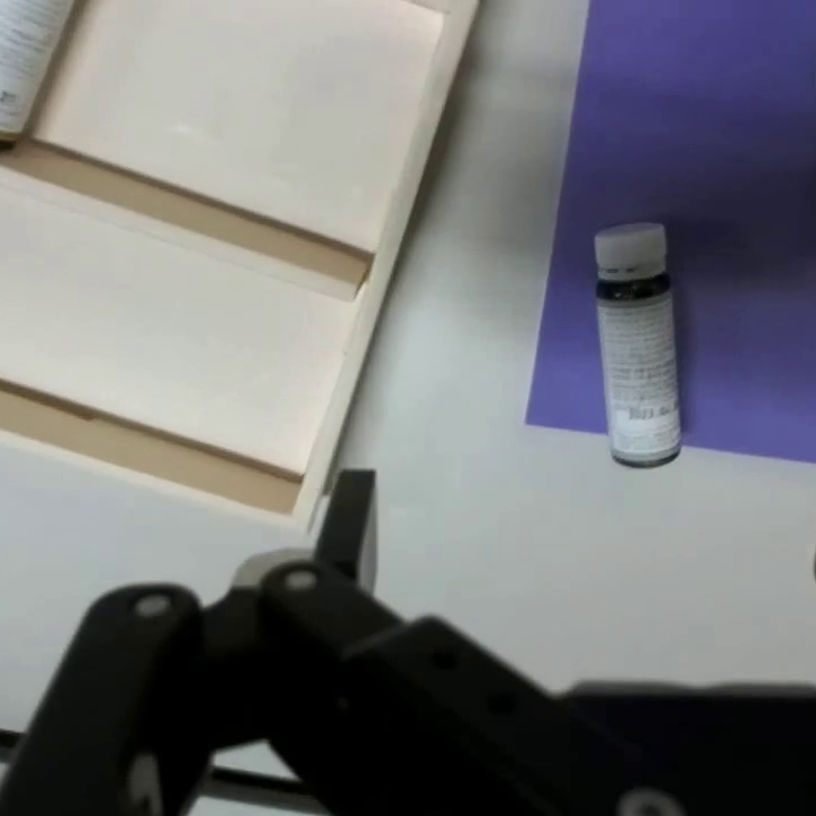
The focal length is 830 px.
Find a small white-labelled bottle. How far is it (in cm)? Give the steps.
Location: (631, 292)
Opposite edges: (627, 224), (650, 467)
Span in the image = √((650 − 627)² + (467 − 224)²) = 244 px
Physical span ≈ 8.0 cm
Depth = focal length × physical span / span in the image = 830 × 8.0 / 244 = 27.2 cm
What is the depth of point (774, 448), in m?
0.298
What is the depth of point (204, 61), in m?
0.258
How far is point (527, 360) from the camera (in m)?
0.291
